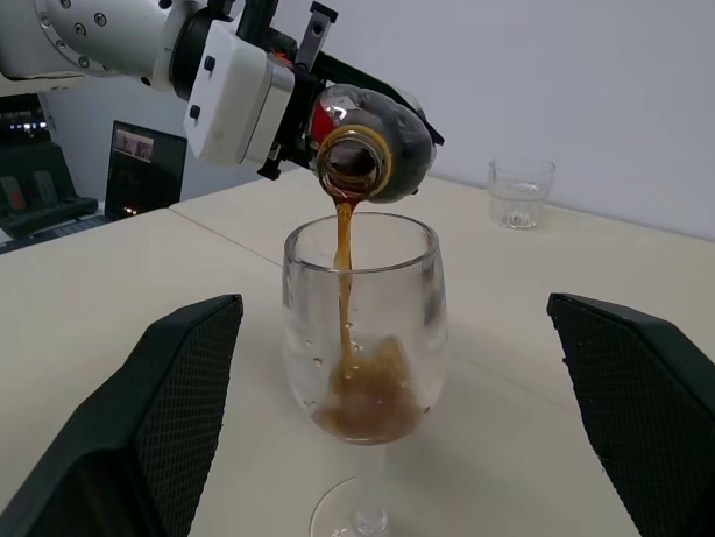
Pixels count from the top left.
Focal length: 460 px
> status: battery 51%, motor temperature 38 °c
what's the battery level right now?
51%
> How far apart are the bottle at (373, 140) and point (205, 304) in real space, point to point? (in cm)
9.7cm.
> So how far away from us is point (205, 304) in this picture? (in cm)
9.0cm.
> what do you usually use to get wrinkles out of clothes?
an iron or a steamer
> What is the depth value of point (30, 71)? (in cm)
22.9cm.
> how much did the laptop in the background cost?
i can't tell what it cost just from a photo.
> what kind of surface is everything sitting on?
it's all on a pale, cream-coloured tabletop in front of a plain wall.
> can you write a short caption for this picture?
a robot arm pours a brown drink into a stemmed glass.
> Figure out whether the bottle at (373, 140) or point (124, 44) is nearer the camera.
The bottle at (373, 140).
